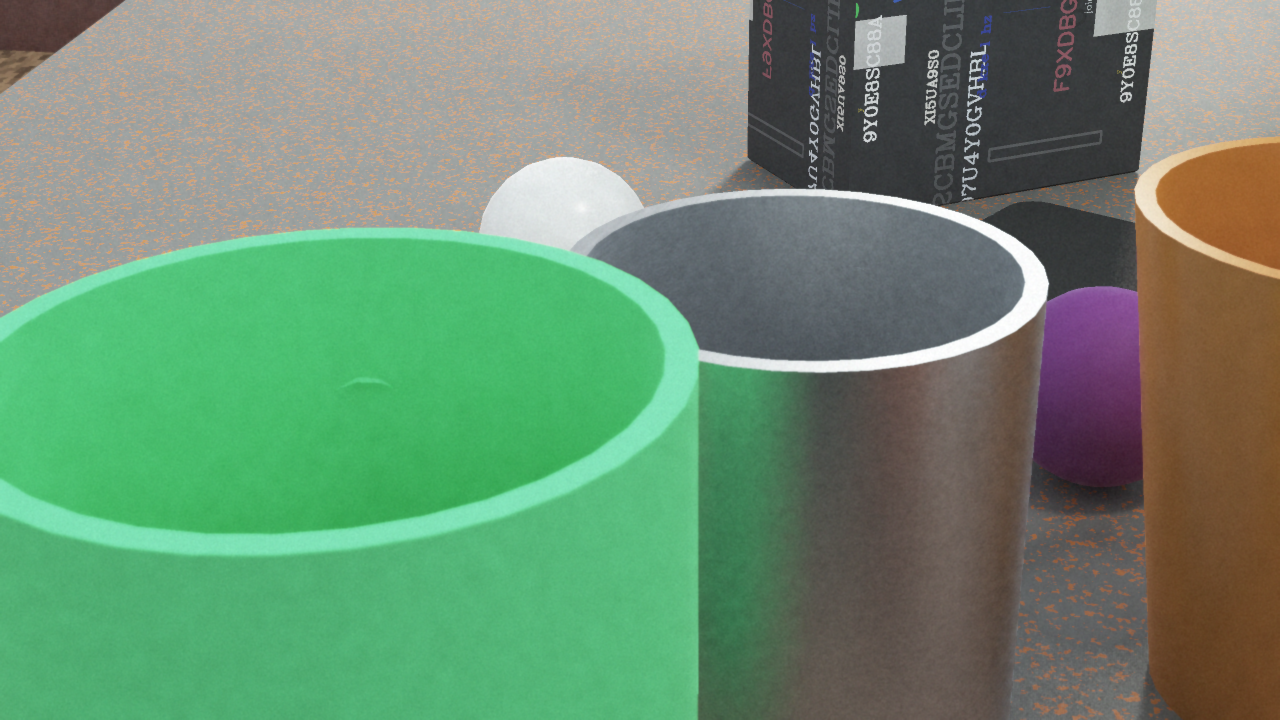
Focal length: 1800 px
**Let me know how far beyond the mug near (851, 459) the spot at (1190, 477) sits along the viewing direction. [cm] Just the number.**
4

**Camera distance of the spot at (1129, 310), in cm? Just the number.**
34

**For this image, determine the depth of the spot at (176, 235). [cm] Just the number.**
49

**Depth of the spot at (1040, 215) from the viewer, in cm? Just the number.**
47

**Next: the spot at (842, 463) or the spot at (821, 84), which is closer to the camera?**
spot at (842, 463)

**In this photo, does the spot at (364, 37) lie less than 40cm from the point the shot was taken from? True or false?**
False.

